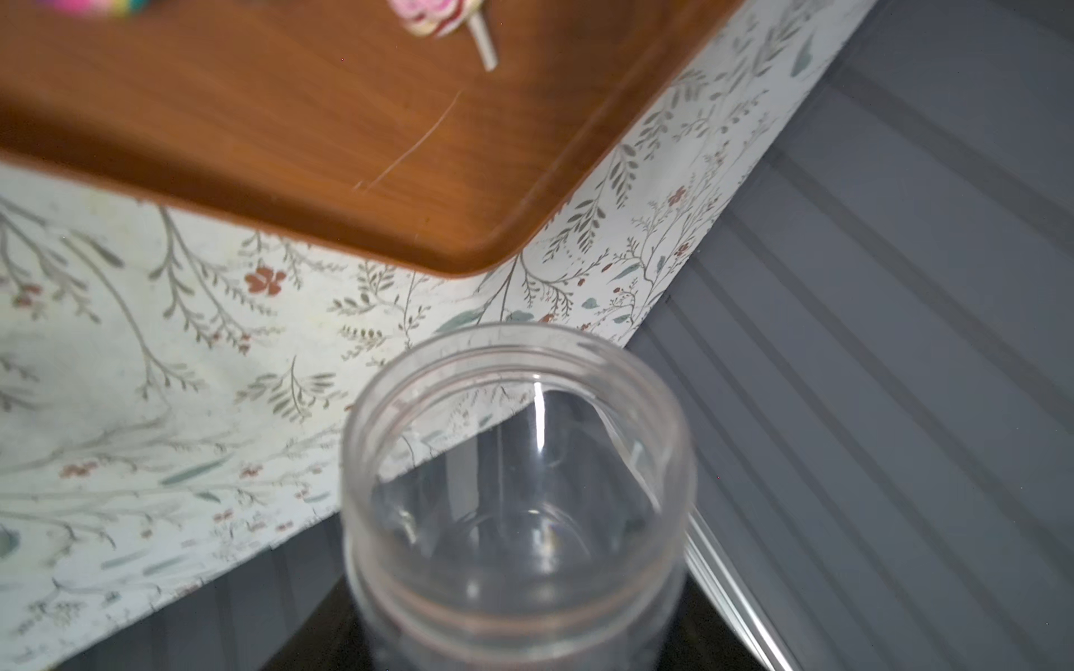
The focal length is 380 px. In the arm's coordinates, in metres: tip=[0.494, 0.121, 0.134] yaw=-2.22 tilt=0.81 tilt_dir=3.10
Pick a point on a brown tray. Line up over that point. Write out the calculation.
Brown tray: pixel (277, 115)
Spot straight below the gripper: (364, 220)
Error right in the picture: about -0.008 m
Error up in the picture: about 0.043 m
Picture right, in the arm's axes = (cos(yaw), sin(yaw)) = (cos(-2.22), sin(-2.22)) = (-0.605, -0.797)
Picture up, in the arm's axes = (-sin(yaw), cos(yaw)) = (0.797, -0.605)
Move = error right * picture right + error up * picture up = -0.008 * (-0.605, -0.797) + 0.043 * (0.797, -0.605) = (0.039, -0.020) m
Goal = tip + move = (0.494, 0.121) + (0.039, -0.020) = (0.533, 0.101) m
Distance to move = sqrt(0.039^2 + (-0.020)^2) = 0.044 m
Lined up before moving (within 0.02 m)? 0.044 >= 0.02, so no
